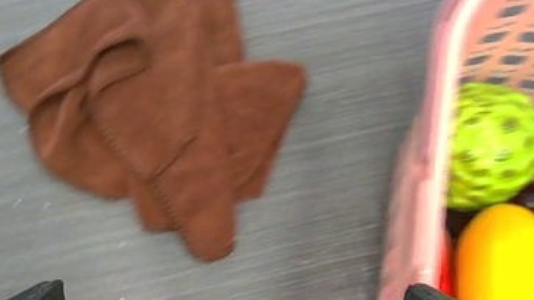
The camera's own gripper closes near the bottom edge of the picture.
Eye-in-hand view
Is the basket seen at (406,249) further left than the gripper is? no
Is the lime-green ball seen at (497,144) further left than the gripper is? no
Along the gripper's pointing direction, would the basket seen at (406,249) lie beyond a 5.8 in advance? no
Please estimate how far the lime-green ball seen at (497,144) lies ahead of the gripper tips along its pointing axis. About 16 cm.
